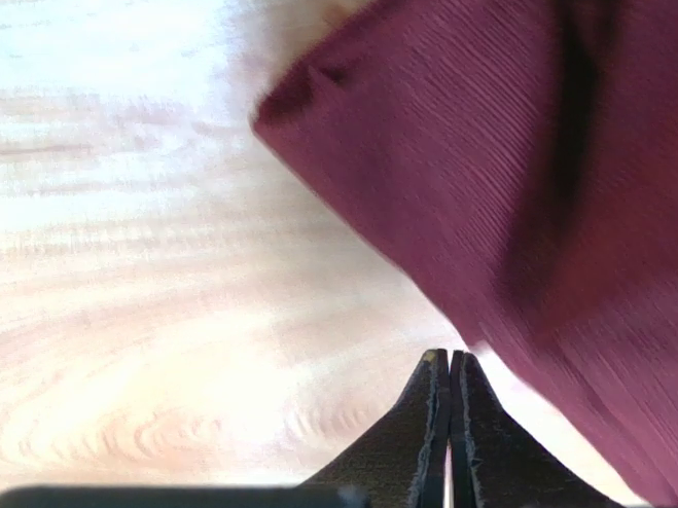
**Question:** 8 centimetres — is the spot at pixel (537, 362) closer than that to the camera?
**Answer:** Nope

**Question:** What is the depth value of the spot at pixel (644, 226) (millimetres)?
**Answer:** ~148 millimetres

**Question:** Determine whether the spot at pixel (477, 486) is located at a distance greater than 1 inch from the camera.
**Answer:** Yep

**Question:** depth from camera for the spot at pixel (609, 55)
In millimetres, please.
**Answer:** ~139 millimetres

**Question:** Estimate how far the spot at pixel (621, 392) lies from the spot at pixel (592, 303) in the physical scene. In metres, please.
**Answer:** ~0.028 metres

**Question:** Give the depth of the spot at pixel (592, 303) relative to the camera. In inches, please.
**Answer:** ~6.2 inches

